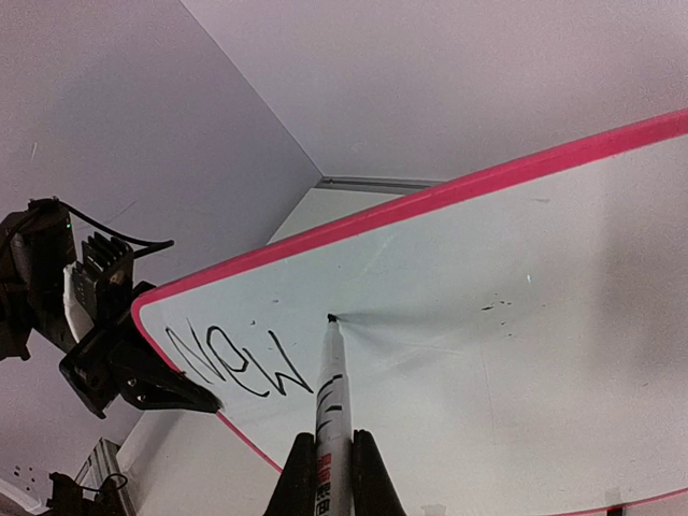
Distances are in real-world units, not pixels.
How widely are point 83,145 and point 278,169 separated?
0.412m

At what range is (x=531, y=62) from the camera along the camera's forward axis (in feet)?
1.080

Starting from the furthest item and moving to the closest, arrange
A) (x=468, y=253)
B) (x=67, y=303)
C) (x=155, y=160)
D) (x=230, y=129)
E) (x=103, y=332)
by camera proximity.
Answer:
(x=230, y=129), (x=155, y=160), (x=103, y=332), (x=67, y=303), (x=468, y=253)

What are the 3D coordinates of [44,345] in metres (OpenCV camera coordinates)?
(-0.526, 0.155, 0.516)

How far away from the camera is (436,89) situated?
0.452 m

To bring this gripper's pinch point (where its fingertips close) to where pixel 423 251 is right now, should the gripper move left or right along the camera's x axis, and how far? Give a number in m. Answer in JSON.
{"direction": "right", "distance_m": 0.027}

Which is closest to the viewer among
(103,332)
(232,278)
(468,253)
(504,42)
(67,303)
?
(468,253)

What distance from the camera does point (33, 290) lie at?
0.220 metres

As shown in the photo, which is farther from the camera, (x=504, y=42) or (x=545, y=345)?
(x=504, y=42)

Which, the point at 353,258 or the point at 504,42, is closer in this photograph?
the point at 353,258

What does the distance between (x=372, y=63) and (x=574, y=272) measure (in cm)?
47.2

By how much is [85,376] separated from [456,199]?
24.0cm

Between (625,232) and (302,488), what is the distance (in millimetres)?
121

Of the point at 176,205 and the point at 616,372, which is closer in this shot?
the point at 616,372

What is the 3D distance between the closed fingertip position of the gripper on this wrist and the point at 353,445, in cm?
1.3

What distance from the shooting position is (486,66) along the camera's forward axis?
0.372 meters

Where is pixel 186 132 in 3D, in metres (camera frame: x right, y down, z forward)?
(-0.281, -0.240, 0.635)

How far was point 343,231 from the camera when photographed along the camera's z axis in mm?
127

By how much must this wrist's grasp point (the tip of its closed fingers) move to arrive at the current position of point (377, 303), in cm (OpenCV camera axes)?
(1.4, -3.4, 4.7)

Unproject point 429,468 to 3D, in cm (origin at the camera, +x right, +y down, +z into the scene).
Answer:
(6.0, 13.3, 20.7)

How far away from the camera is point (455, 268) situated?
12.3 centimetres

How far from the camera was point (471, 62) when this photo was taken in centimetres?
38.2

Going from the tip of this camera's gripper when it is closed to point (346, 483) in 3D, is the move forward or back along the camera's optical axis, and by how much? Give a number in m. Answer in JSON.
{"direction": "back", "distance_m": 0.018}

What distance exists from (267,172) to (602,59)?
2.132 ft

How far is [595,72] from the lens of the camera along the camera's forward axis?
0.931 ft

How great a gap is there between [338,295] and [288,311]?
0.026 m

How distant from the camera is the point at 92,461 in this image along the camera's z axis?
0.572 metres
